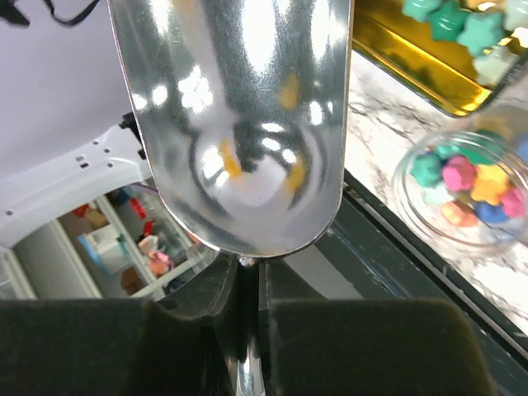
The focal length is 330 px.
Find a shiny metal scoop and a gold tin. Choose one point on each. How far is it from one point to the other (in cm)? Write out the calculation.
Shiny metal scoop: pixel (237, 82), depth ≈ 8.6 cm
Gold tin: pixel (437, 69), depth ≈ 22.1 cm
Offset across the image ≈ 13.9 cm
Depth offset = 22.1 − 8.6 = 13.5 cm
Total distance = √(offset across the image² + depth offset²) = √(13.9² + 13.5²) = 19.4 cm
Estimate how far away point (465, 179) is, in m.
0.214
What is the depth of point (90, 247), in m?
2.065
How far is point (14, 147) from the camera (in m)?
0.612
